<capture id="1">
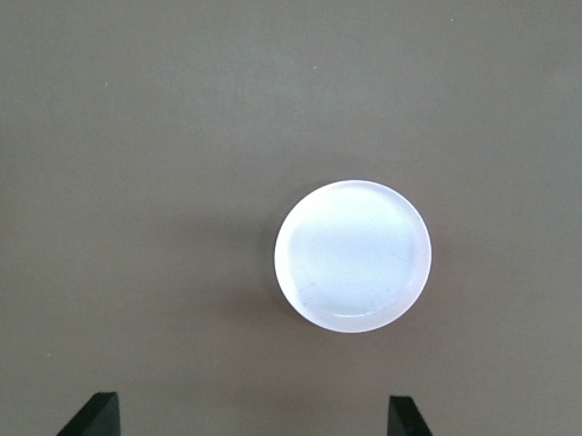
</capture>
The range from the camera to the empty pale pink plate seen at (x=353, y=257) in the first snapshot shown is 55 cm.
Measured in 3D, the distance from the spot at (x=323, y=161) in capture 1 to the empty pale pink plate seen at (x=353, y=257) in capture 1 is 12 cm.
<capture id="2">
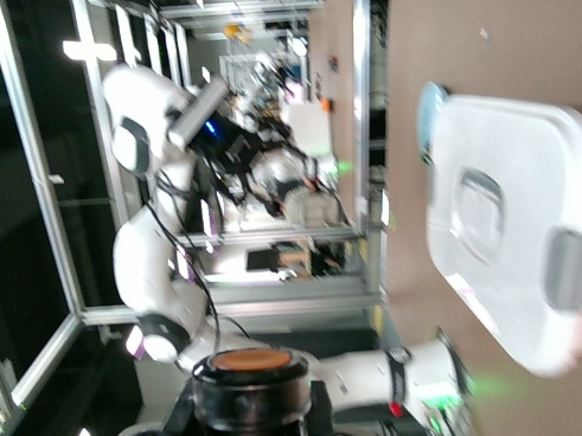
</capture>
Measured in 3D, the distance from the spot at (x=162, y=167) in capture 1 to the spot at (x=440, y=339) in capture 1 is 40 cm.
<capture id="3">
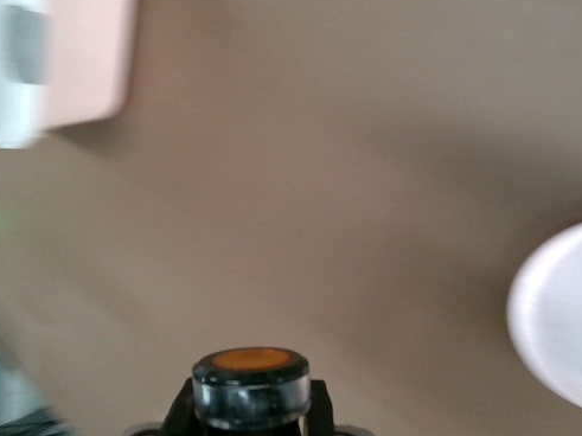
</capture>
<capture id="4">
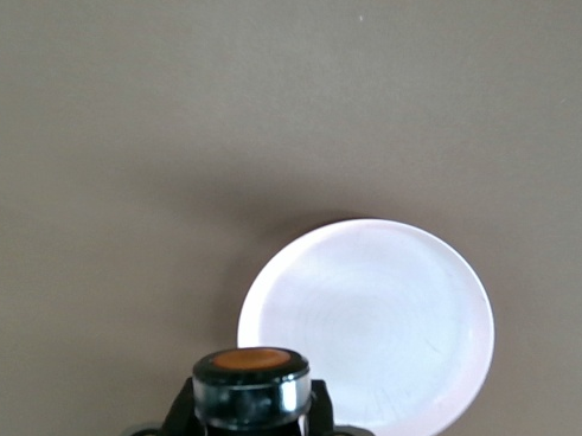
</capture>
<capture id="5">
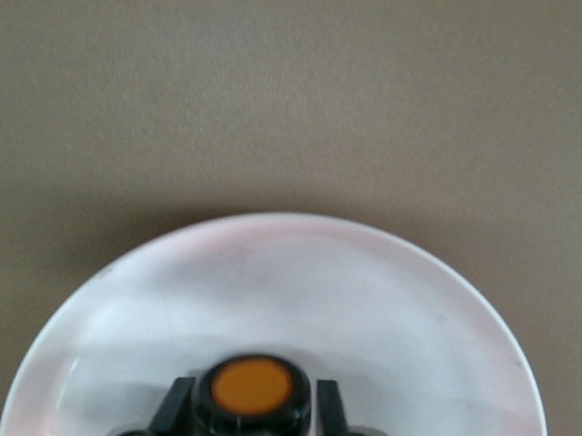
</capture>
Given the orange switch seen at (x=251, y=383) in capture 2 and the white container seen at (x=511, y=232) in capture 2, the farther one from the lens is the white container.
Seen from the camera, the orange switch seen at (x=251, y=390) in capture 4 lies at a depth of 12 cm.
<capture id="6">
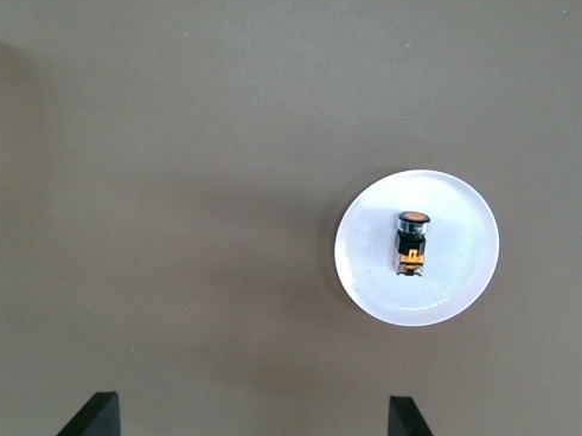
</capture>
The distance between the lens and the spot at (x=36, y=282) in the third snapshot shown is 80 cm.
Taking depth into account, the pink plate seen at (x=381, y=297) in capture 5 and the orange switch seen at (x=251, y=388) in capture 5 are 5 cm apart.
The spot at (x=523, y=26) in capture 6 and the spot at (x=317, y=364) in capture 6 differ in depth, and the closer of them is the spot at (x=523, y=26) in capture 6.
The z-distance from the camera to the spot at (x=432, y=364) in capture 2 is 94 cm.
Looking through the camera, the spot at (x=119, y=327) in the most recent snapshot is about 58 cm away.
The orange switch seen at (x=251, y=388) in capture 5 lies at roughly 14 cm from the camera.
